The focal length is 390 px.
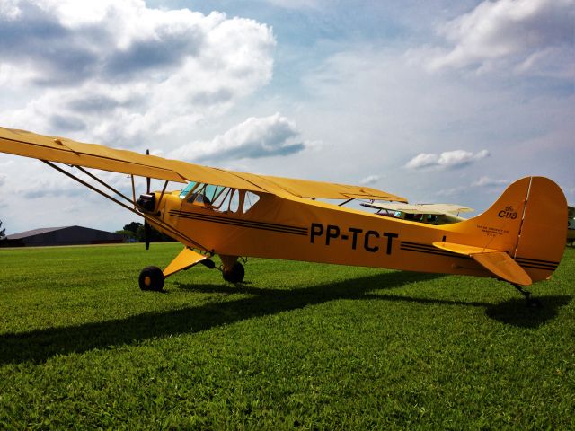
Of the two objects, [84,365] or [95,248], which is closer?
[84,365]

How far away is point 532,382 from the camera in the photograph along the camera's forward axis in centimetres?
337

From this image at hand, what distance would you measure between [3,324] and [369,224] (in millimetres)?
5922

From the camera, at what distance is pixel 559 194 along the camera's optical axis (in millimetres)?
6219

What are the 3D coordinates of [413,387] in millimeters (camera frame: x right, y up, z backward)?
(1070, -1458, -3264)

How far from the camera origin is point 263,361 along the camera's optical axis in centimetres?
382

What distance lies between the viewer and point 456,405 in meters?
2.98

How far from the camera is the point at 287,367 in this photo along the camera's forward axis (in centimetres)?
366

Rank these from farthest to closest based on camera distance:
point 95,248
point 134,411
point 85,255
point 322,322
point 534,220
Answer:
1. point 95,248
2. point 85,255
3. point 534,220
4. point 322,322
5. point 134,411

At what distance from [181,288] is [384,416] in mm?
6303

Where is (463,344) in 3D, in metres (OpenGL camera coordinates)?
(1.98, -1.45, -4.34)

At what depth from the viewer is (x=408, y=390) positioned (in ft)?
10.5

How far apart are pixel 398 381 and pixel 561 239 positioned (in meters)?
4.58

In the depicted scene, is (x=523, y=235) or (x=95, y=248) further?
(x=95, y=248)

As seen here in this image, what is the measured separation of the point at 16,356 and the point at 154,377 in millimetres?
1775

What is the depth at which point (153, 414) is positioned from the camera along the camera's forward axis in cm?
284

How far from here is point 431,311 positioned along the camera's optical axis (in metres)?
5.92

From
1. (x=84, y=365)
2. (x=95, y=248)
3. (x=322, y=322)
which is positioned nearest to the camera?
(x=84, y=365)

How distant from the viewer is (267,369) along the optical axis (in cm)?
364

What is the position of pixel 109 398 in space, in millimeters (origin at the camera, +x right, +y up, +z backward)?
(-1434, -1470, -3096)

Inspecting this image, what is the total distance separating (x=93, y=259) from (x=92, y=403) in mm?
16535

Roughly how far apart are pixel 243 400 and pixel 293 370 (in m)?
0.69

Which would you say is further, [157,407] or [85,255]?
[85,255]
